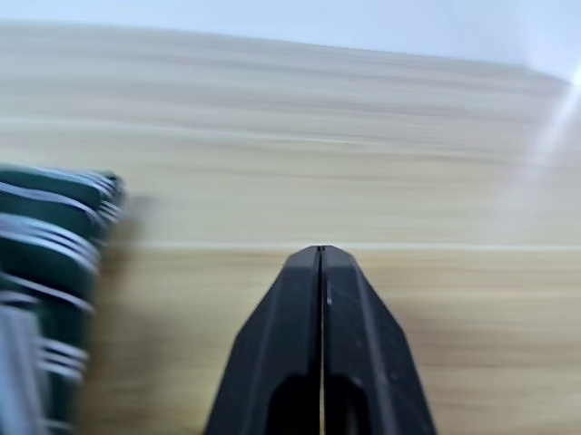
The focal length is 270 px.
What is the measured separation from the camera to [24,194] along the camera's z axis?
0.396 feet

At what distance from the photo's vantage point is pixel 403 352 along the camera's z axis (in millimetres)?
60

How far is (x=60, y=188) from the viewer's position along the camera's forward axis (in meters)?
0.13
